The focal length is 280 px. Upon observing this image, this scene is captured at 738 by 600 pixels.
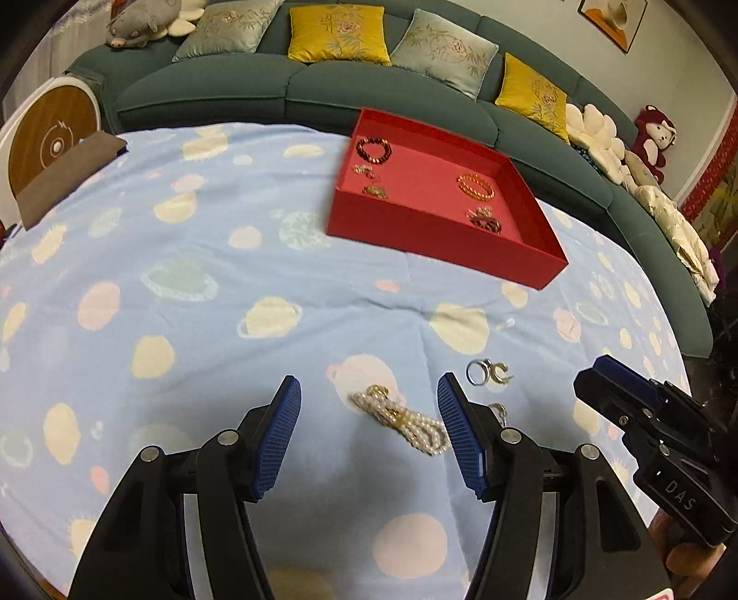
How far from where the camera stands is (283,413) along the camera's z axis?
0.306 feet

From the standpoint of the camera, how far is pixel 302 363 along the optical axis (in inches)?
6.86

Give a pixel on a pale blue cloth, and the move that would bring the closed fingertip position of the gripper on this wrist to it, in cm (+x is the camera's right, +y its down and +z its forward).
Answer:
(194, 259), offset (-14.1, -7.6, 6.5)

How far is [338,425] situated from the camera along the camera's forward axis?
0.159m

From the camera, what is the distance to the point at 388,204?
0.210m

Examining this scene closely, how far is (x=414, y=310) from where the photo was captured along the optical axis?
0.217 metres

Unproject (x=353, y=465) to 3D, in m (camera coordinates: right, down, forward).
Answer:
(-0.010, 0.089, 0.148)

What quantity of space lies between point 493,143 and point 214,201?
918mm

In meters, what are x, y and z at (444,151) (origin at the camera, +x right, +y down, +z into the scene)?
(0.112, -0.242, 0.377)

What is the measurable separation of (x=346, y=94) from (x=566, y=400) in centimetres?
89.4

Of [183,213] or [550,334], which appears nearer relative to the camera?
[183,213]

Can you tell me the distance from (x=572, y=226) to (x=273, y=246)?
0.499 m

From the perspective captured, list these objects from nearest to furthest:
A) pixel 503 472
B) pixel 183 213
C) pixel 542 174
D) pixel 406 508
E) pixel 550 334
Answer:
pixel 503 472 → pixel 406 508 → pixel 183 213 → pixel 550 334 → pixel 542 174

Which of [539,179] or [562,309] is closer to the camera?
[562,309]

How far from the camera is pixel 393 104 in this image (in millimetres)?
696

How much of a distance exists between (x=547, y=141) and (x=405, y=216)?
3.547ft

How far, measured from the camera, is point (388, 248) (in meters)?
0.251

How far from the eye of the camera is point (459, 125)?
29.23 inches

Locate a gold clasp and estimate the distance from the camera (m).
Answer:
(400, 416), 0.163 m
